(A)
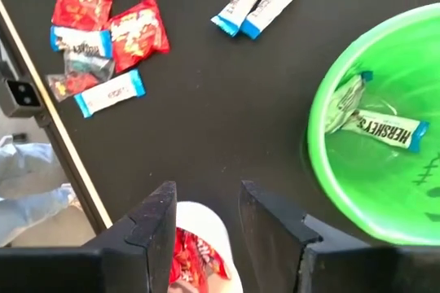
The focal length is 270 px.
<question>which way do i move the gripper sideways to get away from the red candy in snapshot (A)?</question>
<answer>right</answer>
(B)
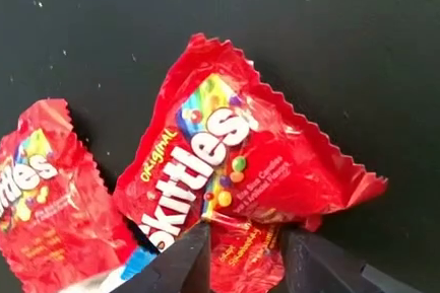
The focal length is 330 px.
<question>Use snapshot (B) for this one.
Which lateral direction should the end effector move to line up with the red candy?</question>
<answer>left</answer>
